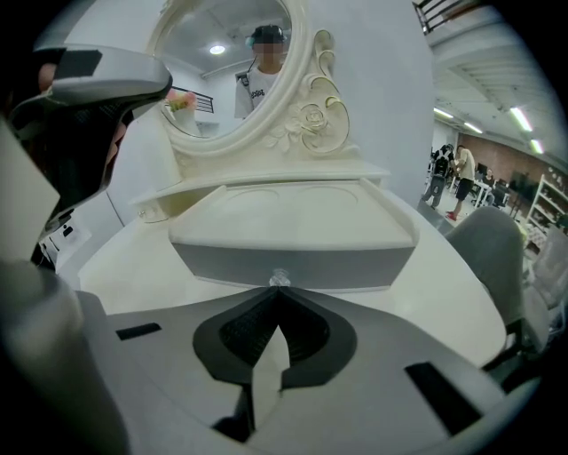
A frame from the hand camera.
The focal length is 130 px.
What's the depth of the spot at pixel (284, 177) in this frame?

roughly 225 mm

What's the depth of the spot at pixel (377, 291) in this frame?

roughly 119 mm

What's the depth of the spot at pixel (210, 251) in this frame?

roughly 121 mm

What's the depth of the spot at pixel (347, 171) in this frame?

roughly 206 mm

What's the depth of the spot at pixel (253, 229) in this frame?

roughly 124 mm

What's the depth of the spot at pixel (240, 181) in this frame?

roughly 243 mm

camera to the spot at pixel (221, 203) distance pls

roughly 187 mm

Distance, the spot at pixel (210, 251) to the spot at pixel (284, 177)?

roughly 166 mm

